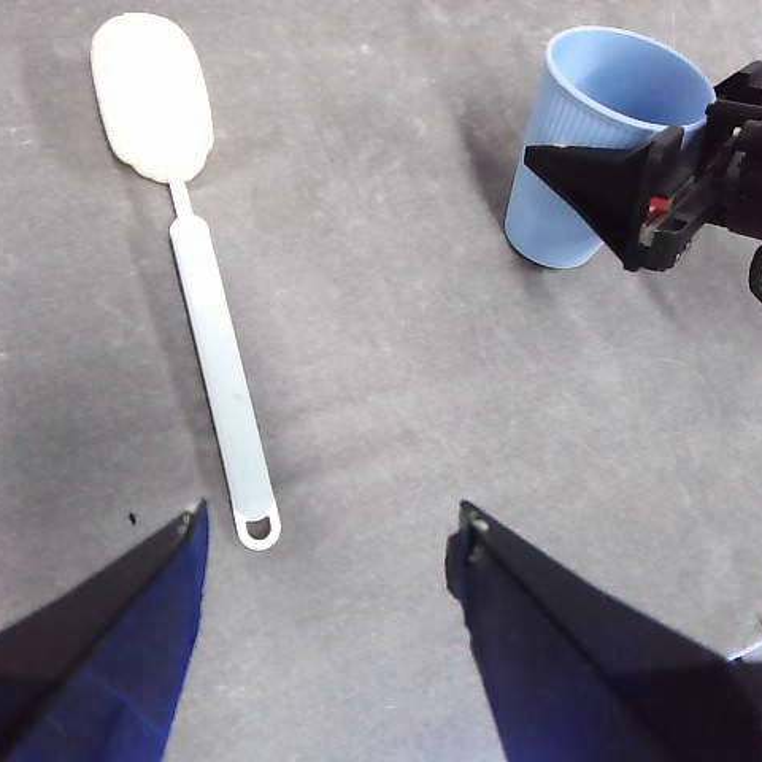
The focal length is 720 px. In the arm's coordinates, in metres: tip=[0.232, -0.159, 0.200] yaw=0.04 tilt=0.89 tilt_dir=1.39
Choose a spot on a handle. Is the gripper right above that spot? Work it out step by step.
Handle: pixel (251, 496)
Where the gripper would land: (213, 669)
Error right in the image ≈ 0.011 m
Error up in the image ≈ 0.071 m
Image right, in the arm's axes = (cos(yaw), sin(yaw)) = (cos(0.04), sin(0.04)) = (0.999, 0.040)
Image up, in the arm's axes = (-sin(yaw), cos(yaw)) = (-0.040, 0.999)
Move = error right · image right + error up · image up = 0.011 · (0.999, 0.040) + 0.071 · (-0.040, 0.999) = (0.008, 0.071) m
Goal = tip + move = (0.232, -0.159) + (0.008, 0.071) = (0.240, -0.088) m
Distance to move = √(0.008² + 0.071²) = 0.071 m
Lined up (within 0.02 m)? 0.071 ≥ 0.02, so no
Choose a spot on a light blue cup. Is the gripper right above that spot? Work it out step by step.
Light blue cup: pixel (615, 86)
Where the gripper would land: (213, 669)
Error right in the image ≈ 0.184 m
Error up in the image ≈ 0.288 m
Image right, in the arm's axes = (cos(yaw), sin(yaw)) = (cos(0.04), sin(0.04)) = (0.999, 0.040)
Image up, in the arm's axes = (-sin(yaw), cos(yaw)) = (-0.040, 0.999)
Move = error right · image right + error up · image up = 0.184 · (0.999, 0.040) + 0.288 · (-0.040, 0.999) = (0.172, 0.295) m
Goal = tip + move = (0.232, -0.159) + (0.172, 0.295) = (0.404, 0.136) m
Distance to move = √(0.172² + 0.295²) = 0.341 m
Lined up (within 0.02 m)? 0.341 ≥ 0.02, so no
